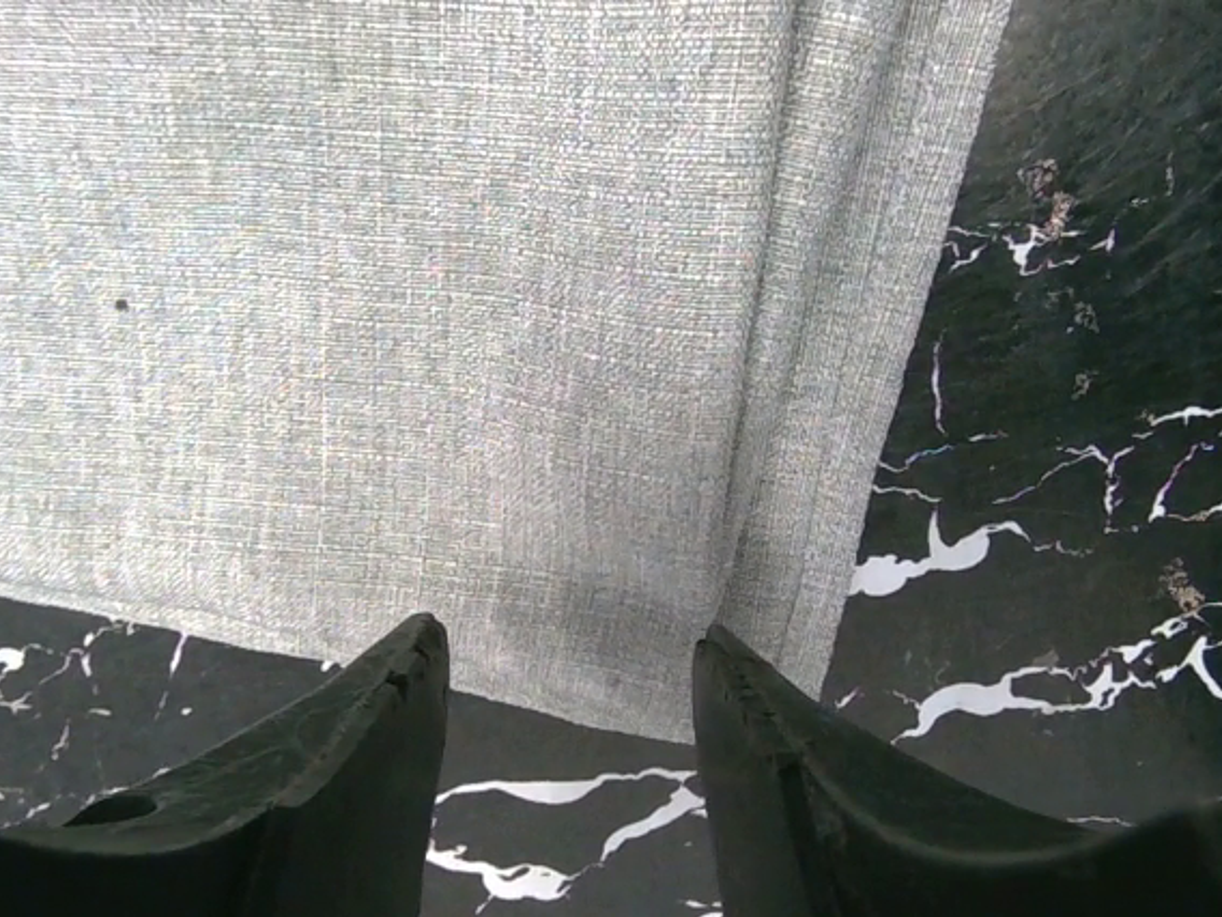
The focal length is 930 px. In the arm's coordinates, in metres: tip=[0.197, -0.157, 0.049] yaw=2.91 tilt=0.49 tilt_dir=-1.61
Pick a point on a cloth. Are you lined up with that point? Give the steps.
Cloth: pixel (259, 323)
Spot straight below the gripper: (586, 552)
Offset right in the picture ≈ -0.061 m
Offset up in the picture ≈ 0.041 m
Picture right, in the arm's axes = (cos(yaw), sin(yaw)) = (cos(2.91), sin(2.91)) = (-0.973, 0.230)
Picture up, in the arm's axes = (-sin(yaw), cos(yaw)) = (-0.230, -0.973)
Move = offset right × picture right + offset up × picture up = -0.061 × (-0.973, 0.230) + 0.041 × (-0.230, -0.973) = (0.050, -0.054) m
New position = tip + move = (0.197, -0.157) + (0.050, -0.054) = (0.247, -0.211) m
Distance to move = √(0.050² + (-0.054)²) = 0.074 m
Lined up (within 0.02 m)? 0.074 ≥ 0.02, so no
